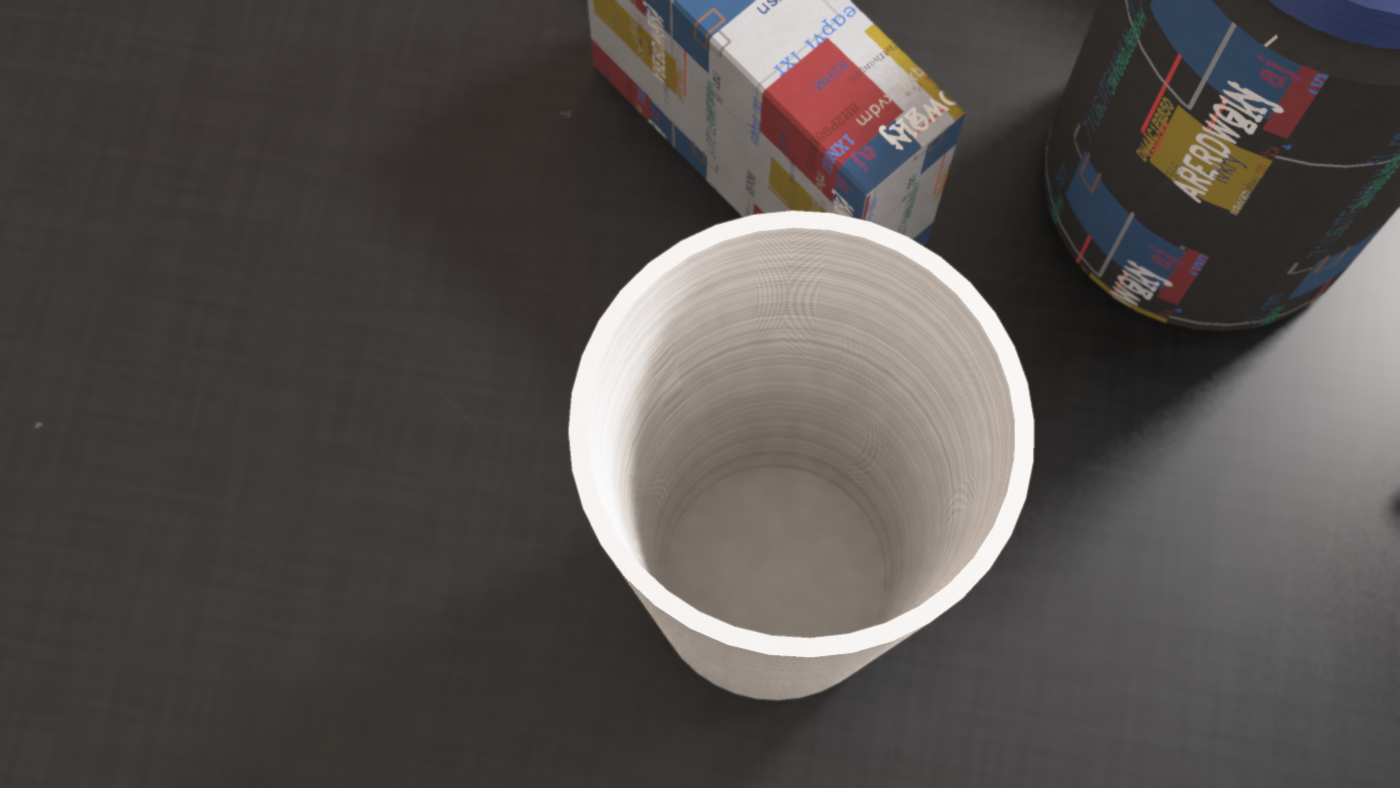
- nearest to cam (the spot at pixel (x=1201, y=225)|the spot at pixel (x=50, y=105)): the spot at pixel (x=1201, y=225)
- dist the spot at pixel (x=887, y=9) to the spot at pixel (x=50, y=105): 7.7 inches
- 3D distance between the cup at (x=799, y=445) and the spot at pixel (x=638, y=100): 3.7 inches
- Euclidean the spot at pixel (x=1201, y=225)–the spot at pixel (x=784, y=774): 5.6 inches
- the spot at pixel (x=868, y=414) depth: 15.9 inches
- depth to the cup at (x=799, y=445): 17.0 inches
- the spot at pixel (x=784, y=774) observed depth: 16.9 inches
